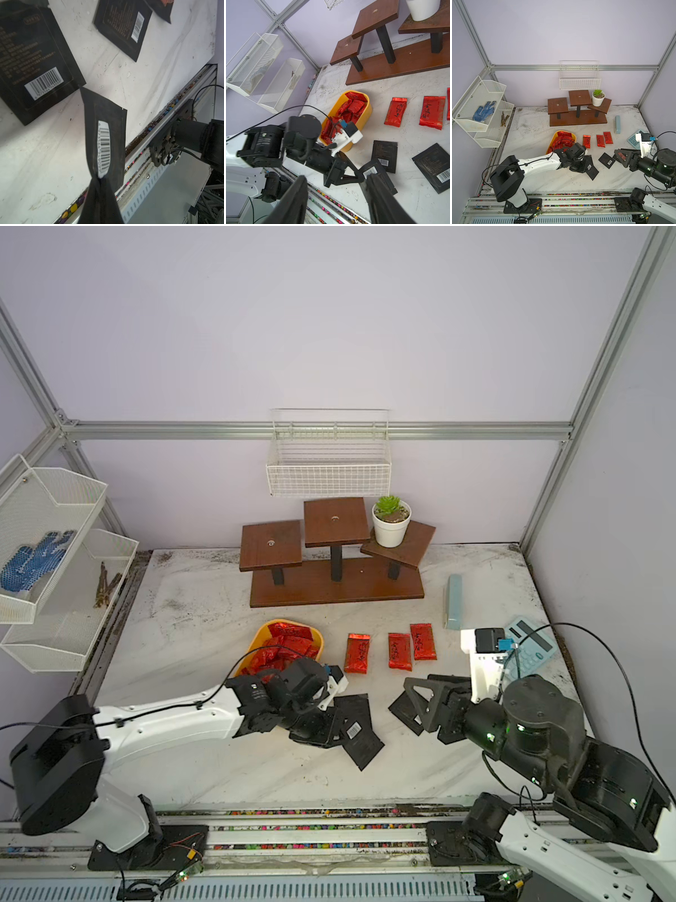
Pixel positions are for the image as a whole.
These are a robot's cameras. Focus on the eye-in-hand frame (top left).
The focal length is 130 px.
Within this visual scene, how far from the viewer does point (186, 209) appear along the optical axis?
57.8 centimetres

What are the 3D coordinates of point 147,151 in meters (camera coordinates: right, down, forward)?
(0.075, 0.081, 0.288)

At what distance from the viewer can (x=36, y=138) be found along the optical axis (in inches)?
5.24

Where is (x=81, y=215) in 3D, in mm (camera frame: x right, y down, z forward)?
(-15, 46, 61)

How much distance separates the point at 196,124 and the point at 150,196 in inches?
7.66

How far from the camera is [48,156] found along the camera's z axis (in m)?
0.145

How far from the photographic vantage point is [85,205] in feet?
0.219

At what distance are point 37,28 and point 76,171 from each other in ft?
0.531

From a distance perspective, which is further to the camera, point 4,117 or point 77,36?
point 77,36

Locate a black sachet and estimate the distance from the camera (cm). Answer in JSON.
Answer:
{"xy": [104, 126], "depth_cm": 9.5}

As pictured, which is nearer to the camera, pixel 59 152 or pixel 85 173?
pixel 59 152

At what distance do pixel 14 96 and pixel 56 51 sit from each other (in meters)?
0.058

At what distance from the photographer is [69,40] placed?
0.139 metres

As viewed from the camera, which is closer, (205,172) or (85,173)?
(85,173)

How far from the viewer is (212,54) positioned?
17.58 inches

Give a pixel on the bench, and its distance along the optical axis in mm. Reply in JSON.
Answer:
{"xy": [0, 158], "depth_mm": 115}

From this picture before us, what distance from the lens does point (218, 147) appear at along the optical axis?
9.50 inches

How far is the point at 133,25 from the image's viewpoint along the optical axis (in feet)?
0.624

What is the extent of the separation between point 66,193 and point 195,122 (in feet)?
0.955
